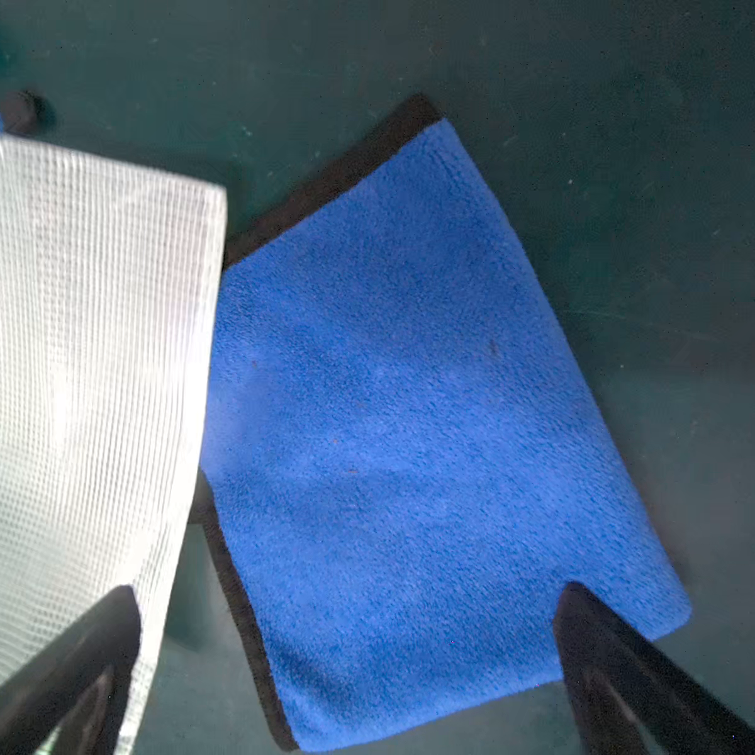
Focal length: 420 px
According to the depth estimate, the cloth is 15 centimetres from the camera.
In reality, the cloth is 15 centimetres wide.
